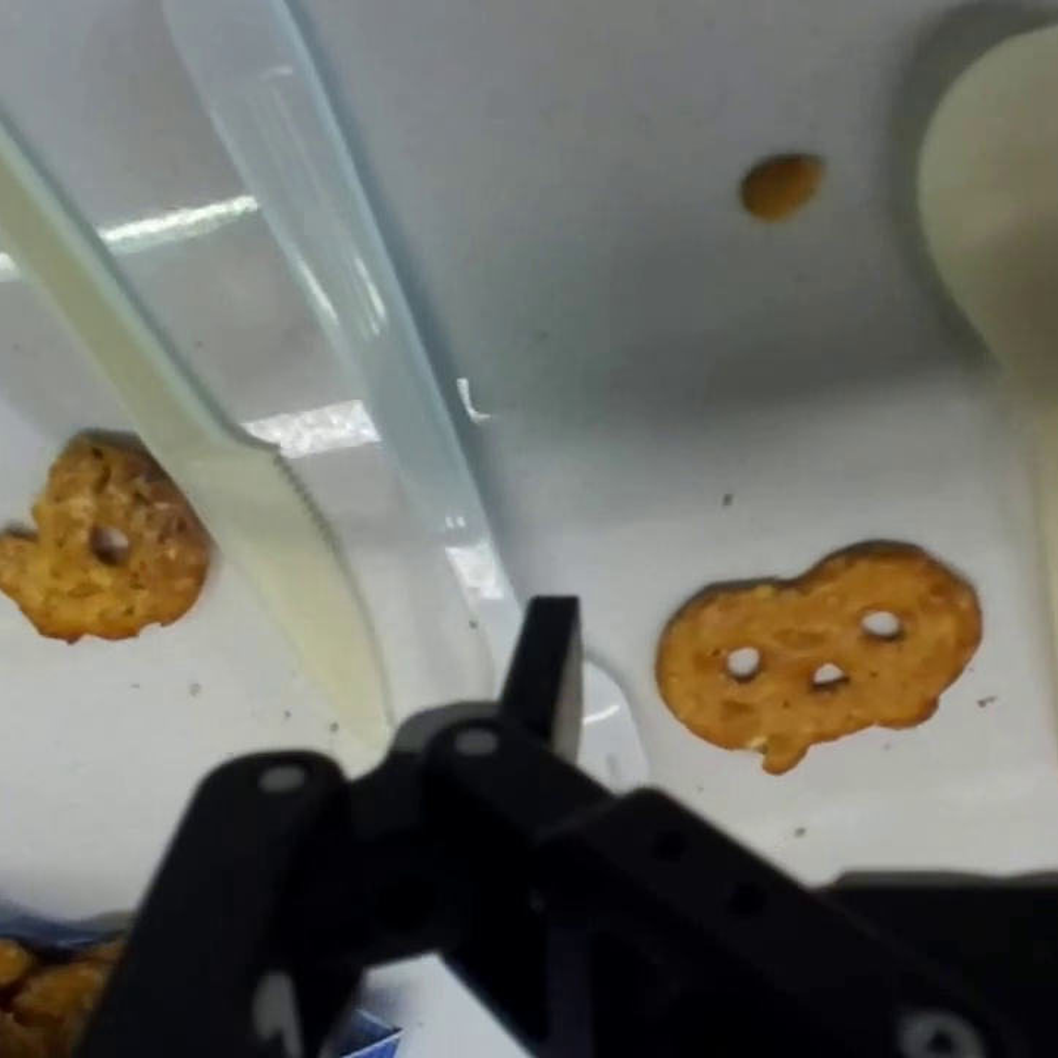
Farther one, the cream spoon or the brown pretzel crisp @ (803, 642)?
brown pretzel crisp
Q: distance between the broken crisp @ (140, 579) and the cream spoon @ (1045, 193), in cm?
16.4
So how long's the brown pretzel crisp @ (803, 642), in cm?
6.1
Distance, the brown pretzel crisp @ (803, 642) to the cream serrated knife @ (284, 537), in cm?
9.6
